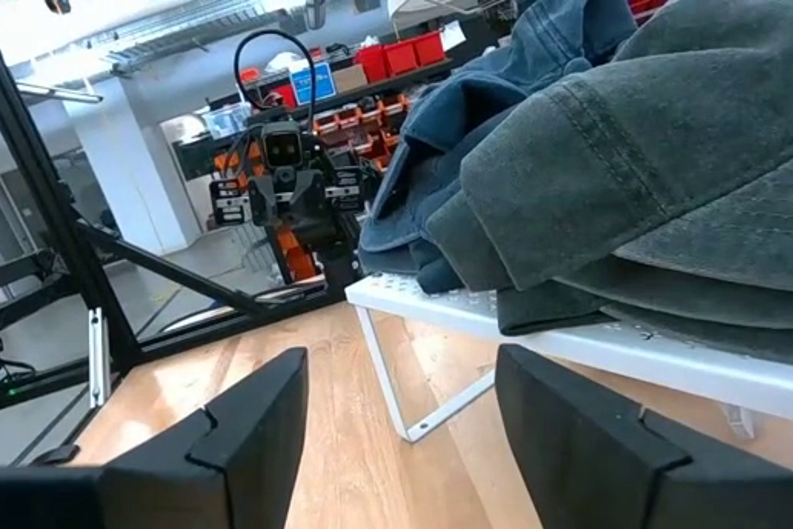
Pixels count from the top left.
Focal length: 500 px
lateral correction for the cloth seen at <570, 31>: Right
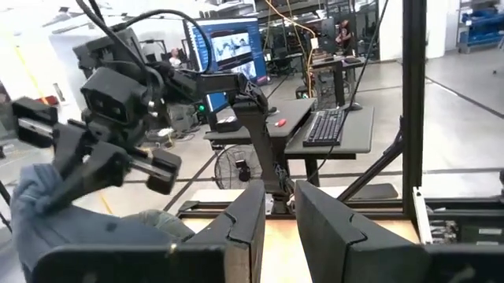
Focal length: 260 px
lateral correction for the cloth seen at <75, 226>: Left
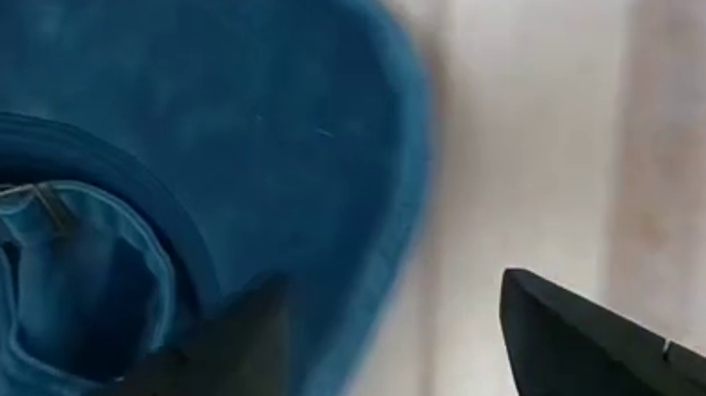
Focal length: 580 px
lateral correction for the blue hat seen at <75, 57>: Left
